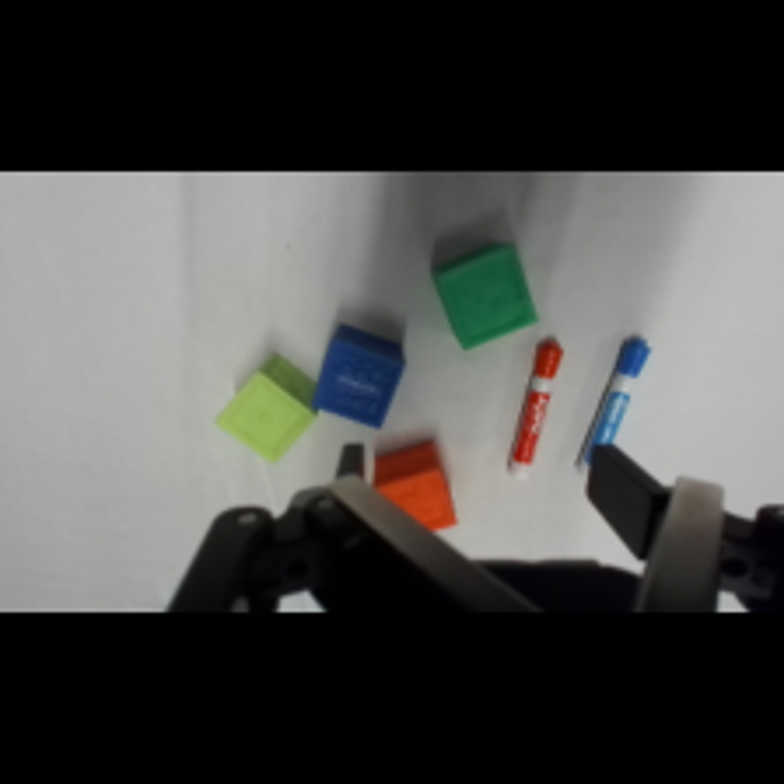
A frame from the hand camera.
**From the camera's view, the space between the orange cube at (414, 481) and the lime-green cube at (274, 411) lies on which side of the lime-green cube at (274, 411), left or right?**
Right

**If this photo were rotated a quarter turn clockwise, would the red-and-white marker at (547, 362) end up below or above the blue cube at (362, 372)?**
Below

**If this photo were printed on clear film and viewed from the front, would the blue cube at (362, 372) be on the left or right of the red-and-white marker at (547, 362)?**
Left

**Between the orange cube at (414, 481) and the blue-and-white marker at (635, 351), which would max() with key set to pixel x return, the blue-and-white marker at (635, 351) or the orange cube at (414, 481)?**
The blue-and-white marker

**A person stands opposite the camera, facing it. Is 'reach left from the dark green cube at (484, 295)' the right advice for getting the blue-and-white marker at (635, 351)?**
Yes

